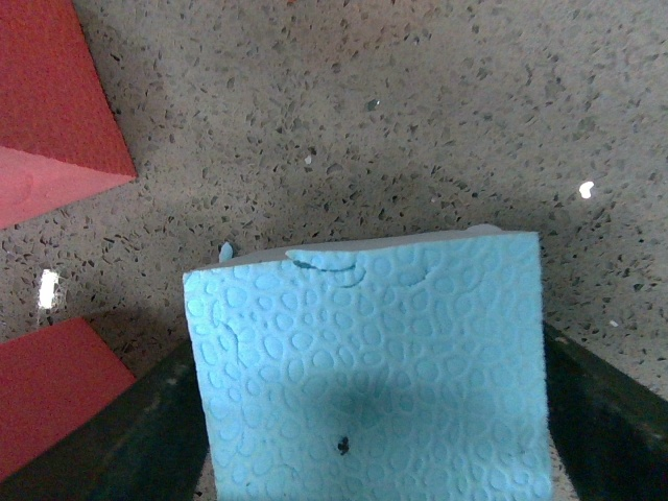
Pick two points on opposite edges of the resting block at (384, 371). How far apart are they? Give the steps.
Physical size: about 5.5 cm
Edges: (198, 381), (544, 363)
Apparent size = sqrt((544 - 198)^2 + (381 - 363)^2) = 346 px
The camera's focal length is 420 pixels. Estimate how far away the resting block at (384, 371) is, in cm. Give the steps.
Depth = focal length * physical size / apparent size = 420 * 5.5 / 346 = 6.7 cm
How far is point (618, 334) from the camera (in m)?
0.13
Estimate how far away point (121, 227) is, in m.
0.13
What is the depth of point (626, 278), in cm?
12.6
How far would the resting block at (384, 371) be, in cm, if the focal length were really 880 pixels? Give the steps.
Depth = focal length * physical size / apparent size = 880 * 5.5 / 346 = 14.0 cm
